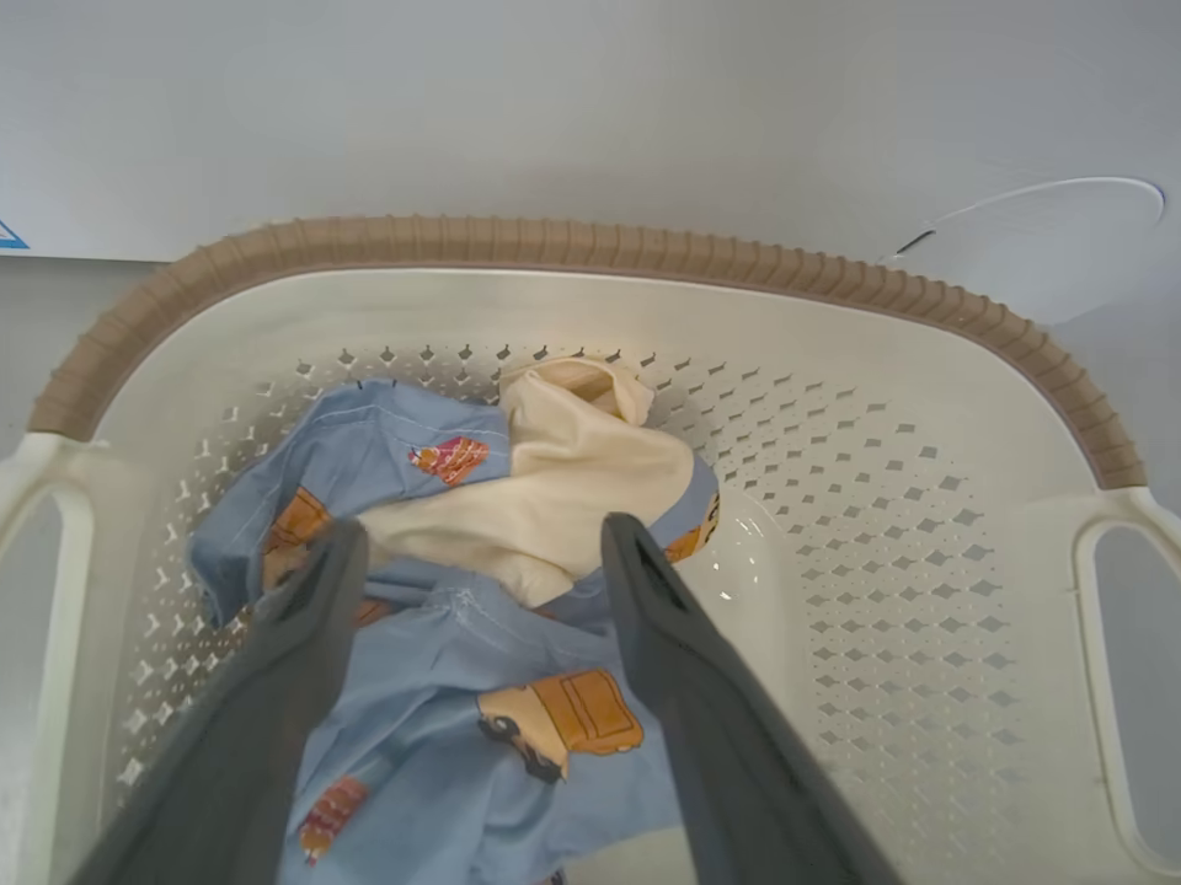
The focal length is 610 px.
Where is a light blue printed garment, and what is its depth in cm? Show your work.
Position in the image: (385, 444)
Edge pixels: (188, 553), (473, 404)
Span in pixels = √((473 - 188)² + (553 - 404)²) = 322 px
Physical span ≈ 9.2 cm
Distance from the camera = focal length · physical span / span in pixels = 610 · 9.2 / 322 = 17.4 cm
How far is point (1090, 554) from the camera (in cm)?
16.6
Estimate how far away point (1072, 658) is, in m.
0.169
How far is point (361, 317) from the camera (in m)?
0.151
